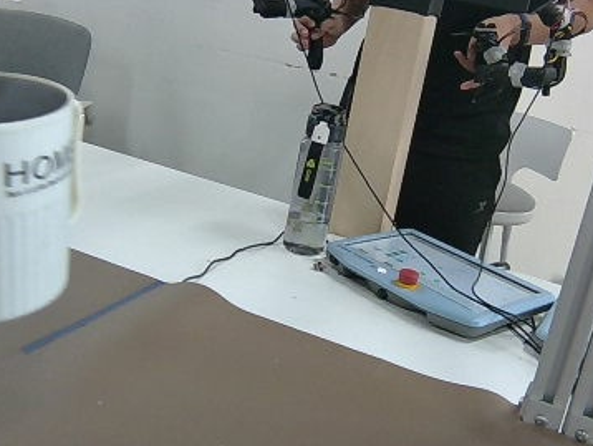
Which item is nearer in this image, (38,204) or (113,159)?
(38,204)

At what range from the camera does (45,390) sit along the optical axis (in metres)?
0.56

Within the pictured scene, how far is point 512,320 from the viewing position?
1.05 metres

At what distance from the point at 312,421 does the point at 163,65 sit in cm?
246.2

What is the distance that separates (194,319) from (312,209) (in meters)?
0.52

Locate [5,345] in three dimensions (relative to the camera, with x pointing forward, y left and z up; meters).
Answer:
(0.608, 0.228, -0.096)

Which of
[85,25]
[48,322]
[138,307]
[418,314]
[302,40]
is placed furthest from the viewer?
[85,25]

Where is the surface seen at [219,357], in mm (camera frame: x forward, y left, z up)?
(648, 65, -113)

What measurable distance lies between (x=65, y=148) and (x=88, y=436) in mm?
212

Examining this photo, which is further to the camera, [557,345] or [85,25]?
[85,25]

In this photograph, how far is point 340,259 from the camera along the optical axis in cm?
115.2

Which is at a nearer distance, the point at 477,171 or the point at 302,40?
the point at 302,40

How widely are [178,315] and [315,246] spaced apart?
1.761ft

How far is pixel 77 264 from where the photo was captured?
2.568 ft

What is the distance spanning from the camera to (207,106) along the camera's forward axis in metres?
2.83

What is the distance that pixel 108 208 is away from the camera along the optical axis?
1.28 m

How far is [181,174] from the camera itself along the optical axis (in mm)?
1549

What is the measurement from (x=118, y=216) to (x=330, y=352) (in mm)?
653

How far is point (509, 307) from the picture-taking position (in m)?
1.07

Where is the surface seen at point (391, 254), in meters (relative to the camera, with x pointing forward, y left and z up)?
(1.191, -0.148, -0.049)

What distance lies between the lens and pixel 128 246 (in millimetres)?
1138

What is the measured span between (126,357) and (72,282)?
148 millimetres

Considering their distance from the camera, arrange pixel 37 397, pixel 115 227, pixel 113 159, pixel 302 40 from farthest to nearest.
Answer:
1. pixel 113 159
2. pixel 302 40
3. pixel 115 227
4. pixel 37 397
